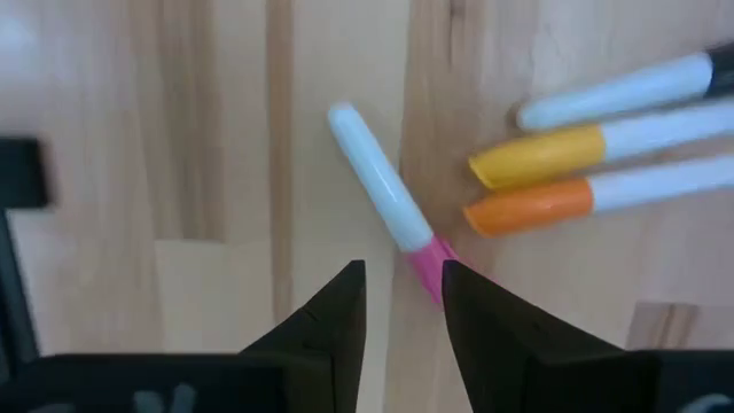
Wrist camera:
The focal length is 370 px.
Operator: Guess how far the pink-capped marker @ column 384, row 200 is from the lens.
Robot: 12.1 cm.
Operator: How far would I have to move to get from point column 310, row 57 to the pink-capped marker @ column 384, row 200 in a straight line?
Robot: 5.1 cm.
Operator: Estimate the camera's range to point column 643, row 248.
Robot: 13.0 cm.
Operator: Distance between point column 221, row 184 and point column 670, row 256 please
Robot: 16.0 cm.
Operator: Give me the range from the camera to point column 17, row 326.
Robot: 15.0 cm.
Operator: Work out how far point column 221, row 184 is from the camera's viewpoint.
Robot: 13.1 cm.
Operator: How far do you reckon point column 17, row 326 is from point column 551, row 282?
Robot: 21.1 cm.
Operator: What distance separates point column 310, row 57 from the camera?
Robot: 11.8 cm.
